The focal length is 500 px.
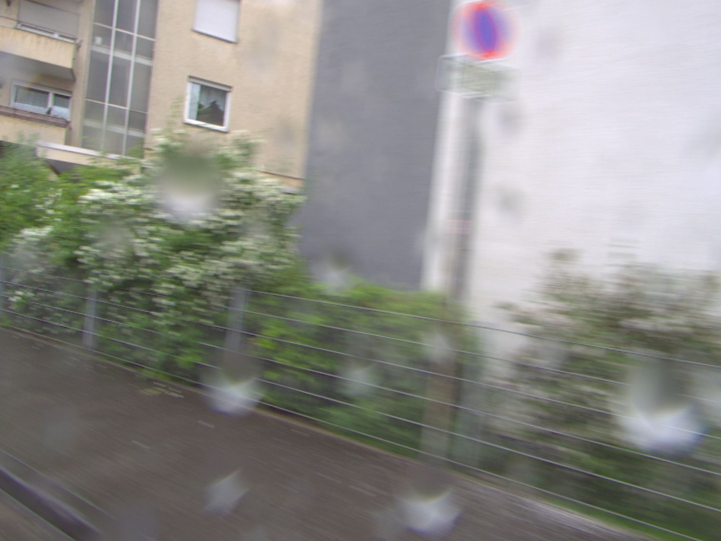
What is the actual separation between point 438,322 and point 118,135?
19.6m

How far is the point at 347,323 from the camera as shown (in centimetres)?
455

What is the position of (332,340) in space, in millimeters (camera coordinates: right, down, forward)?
(-245, 605, 4506)

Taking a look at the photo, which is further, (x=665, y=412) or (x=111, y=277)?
(x=111, y=277)

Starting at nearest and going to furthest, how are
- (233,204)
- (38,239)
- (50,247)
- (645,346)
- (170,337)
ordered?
1. (645,346)
2. (233,204)
3. (170,337)
4. (50,247)
5. (38,239)

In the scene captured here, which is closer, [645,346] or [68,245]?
[645,346]

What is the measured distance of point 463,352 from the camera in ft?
14.0

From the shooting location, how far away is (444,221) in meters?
6.04

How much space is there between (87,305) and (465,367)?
4948mm

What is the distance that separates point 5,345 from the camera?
6873mm

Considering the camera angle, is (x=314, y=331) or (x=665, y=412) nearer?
(x=665, y=412)

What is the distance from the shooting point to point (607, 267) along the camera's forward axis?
5064mm

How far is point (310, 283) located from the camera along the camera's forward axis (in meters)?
5.92

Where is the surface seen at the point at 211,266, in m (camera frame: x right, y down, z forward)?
(-1.50, -0.04, 5.18)

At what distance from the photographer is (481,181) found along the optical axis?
19.1 feet

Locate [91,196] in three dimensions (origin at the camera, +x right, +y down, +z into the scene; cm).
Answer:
(-299, -79, 577)

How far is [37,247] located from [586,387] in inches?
283

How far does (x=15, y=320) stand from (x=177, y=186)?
469cm

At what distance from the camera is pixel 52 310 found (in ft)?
27.2

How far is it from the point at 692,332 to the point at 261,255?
3.68 m

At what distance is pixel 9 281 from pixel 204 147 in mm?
9000

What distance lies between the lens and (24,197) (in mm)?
7692

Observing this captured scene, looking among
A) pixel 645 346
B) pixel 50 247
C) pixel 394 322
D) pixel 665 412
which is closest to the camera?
pixel 665 412
